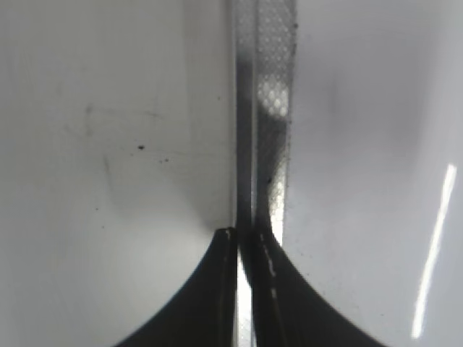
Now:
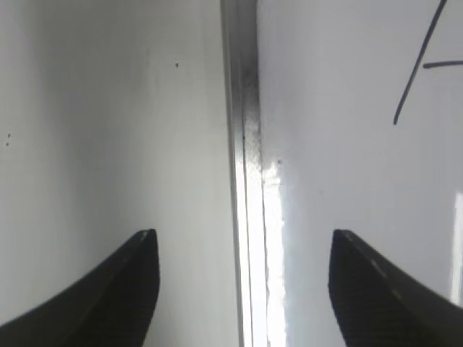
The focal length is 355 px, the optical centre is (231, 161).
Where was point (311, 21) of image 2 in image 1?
[393, 82]
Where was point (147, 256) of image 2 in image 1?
on the gripper
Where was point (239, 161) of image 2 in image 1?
[246, 294]
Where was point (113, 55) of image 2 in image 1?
[21, 134]
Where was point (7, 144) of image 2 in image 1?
out of view
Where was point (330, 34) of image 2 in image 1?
[423, 105]
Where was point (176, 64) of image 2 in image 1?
[141, 147]
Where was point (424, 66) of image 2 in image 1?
out of view
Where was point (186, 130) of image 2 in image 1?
[159, 249]
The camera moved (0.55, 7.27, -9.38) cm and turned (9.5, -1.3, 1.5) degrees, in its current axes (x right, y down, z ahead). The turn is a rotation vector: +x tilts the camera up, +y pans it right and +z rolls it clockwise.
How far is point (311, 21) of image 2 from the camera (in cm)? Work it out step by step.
In image 1: (393, 82)
Lens distortion: small
With the camera's turn undone = (393, 82) rotated by (-9.5, 1.3, -1.5) degrees = (398, 137)
Shift in y = 137 - 21 = 116 px
Pixels from centre = 137 - 161 = -24 px
Depth = (focal length * move down - pixels from centre * move ahead) / shift = (355 * 7.27 - (-24) * (-9.38)) / 116 = (2580.85 - 225.12) / 116 = 2355.73 / 116 = 20.3 cm
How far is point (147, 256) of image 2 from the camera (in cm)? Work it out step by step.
In image 1: it moves with the camera, so can't triangulate
Depth: about 10.9 cm
